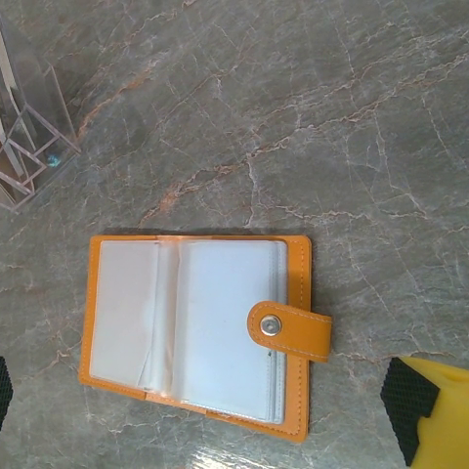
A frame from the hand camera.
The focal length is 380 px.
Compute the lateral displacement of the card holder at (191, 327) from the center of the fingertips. Left 0.1 inches.
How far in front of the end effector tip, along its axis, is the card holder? Around 4.3 inches.
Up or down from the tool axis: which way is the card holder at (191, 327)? Down.
